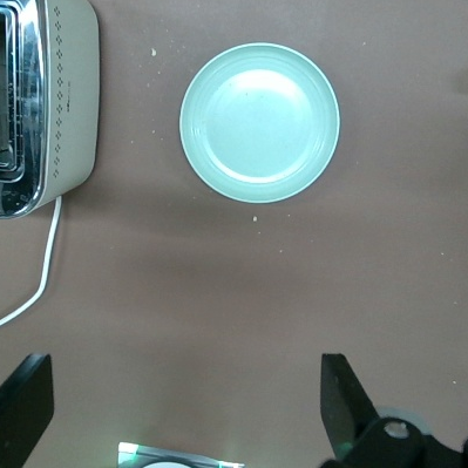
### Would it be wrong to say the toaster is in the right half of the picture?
yes

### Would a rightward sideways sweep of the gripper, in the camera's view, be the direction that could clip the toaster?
no

